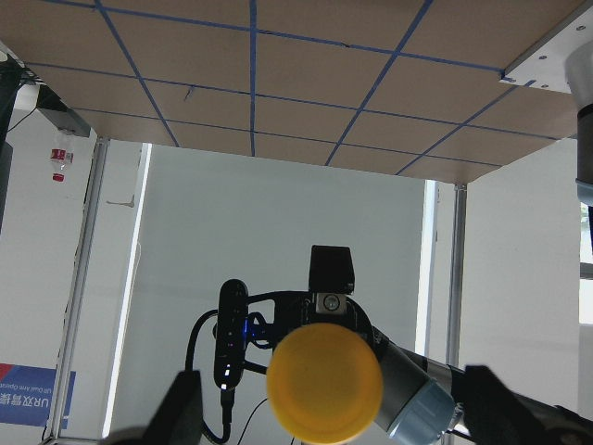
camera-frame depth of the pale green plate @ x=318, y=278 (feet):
Not visible.
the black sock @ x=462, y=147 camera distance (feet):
Not in the image.
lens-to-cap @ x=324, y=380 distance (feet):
0.6
